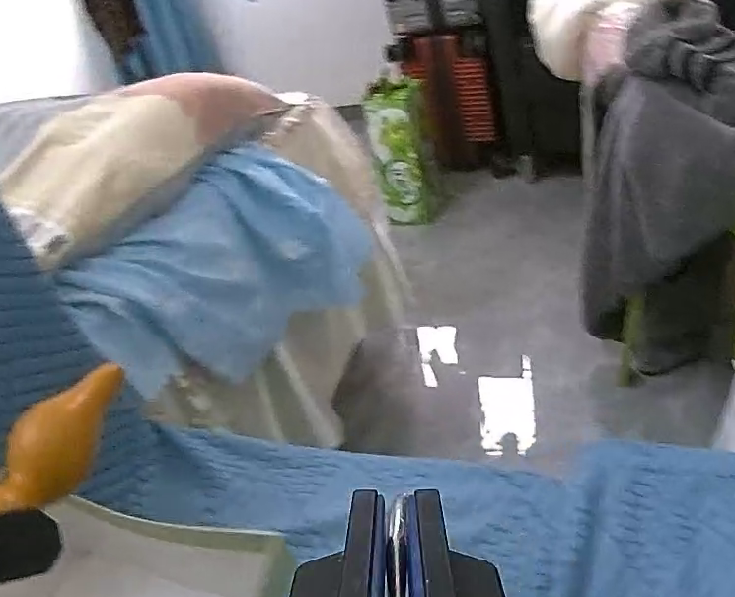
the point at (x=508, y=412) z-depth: 100.1 cm
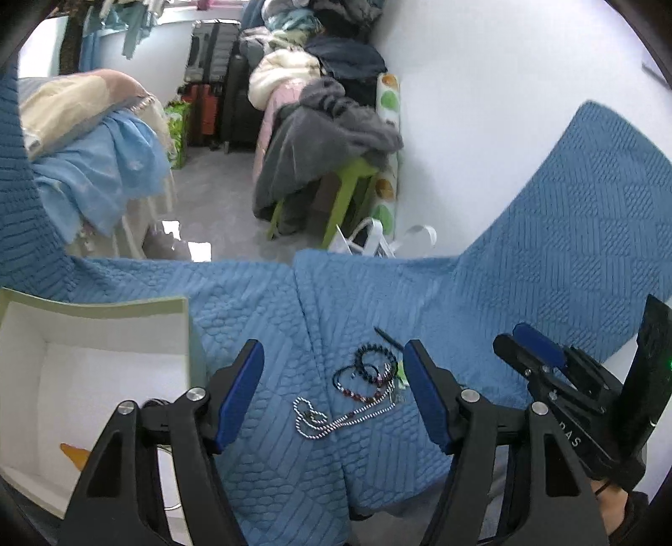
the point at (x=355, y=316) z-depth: 34.2 cm
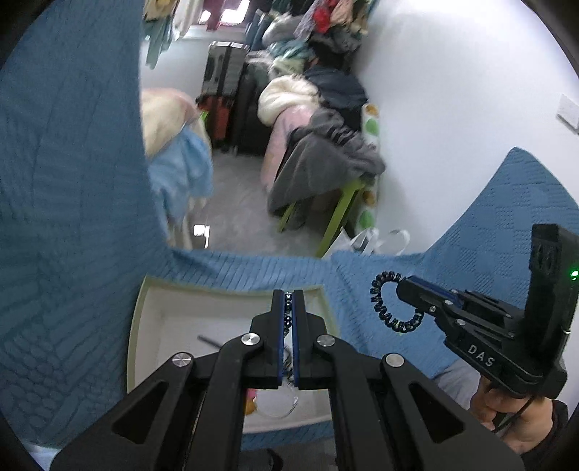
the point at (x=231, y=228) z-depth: 107.4 cm
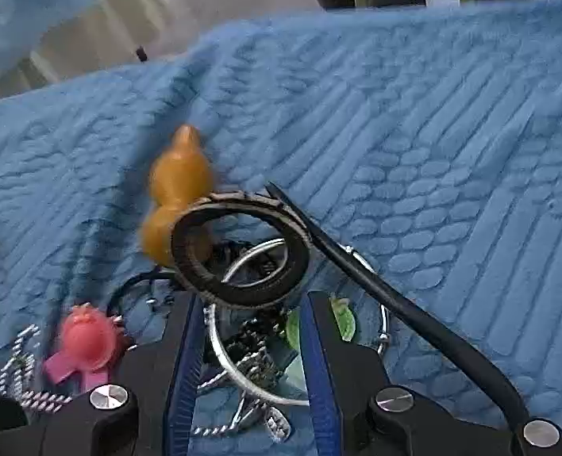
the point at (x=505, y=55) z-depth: 23.3 cm
